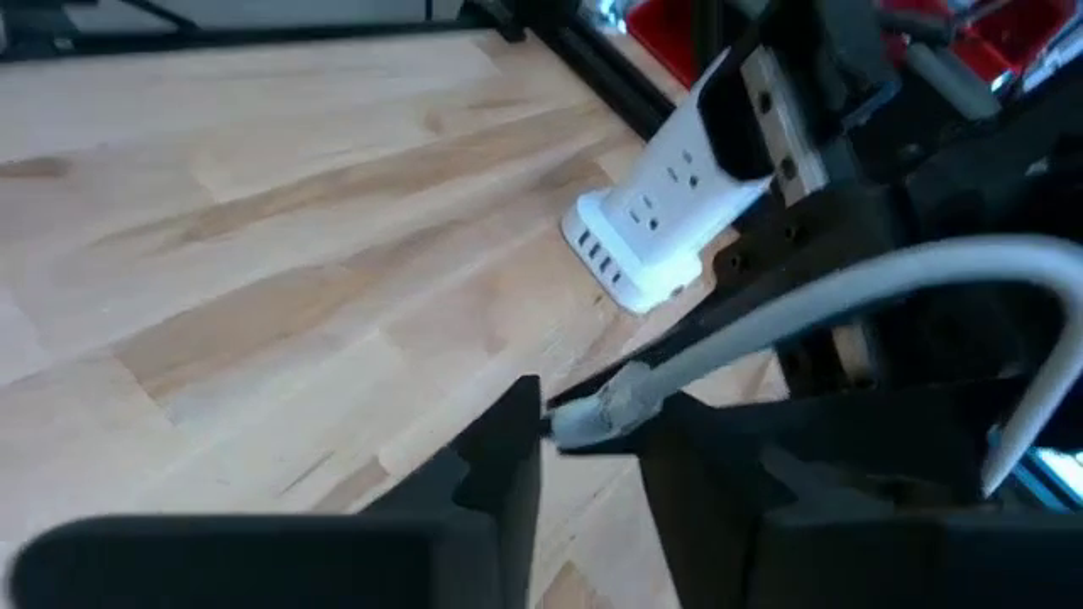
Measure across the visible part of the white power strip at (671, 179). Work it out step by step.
Physical size ≈ 6.5 cm
Endpoints: (644, 152), (722, 230)
Size in pixels = √((722 - 644)² + (230 - 152)²) = 110 px
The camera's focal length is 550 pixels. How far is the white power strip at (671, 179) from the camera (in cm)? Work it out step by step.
Depth = focal length · physical size / size in pixels = 550 · 6.5 / 110 = 32.5 cm
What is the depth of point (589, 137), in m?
0.463
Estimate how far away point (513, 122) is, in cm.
41.6
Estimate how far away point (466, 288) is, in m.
0.293
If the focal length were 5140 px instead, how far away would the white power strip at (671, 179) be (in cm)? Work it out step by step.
Depth = focal length · physical size / size in pixels = 5140 · 6.5 / 110 = 303.7 cm
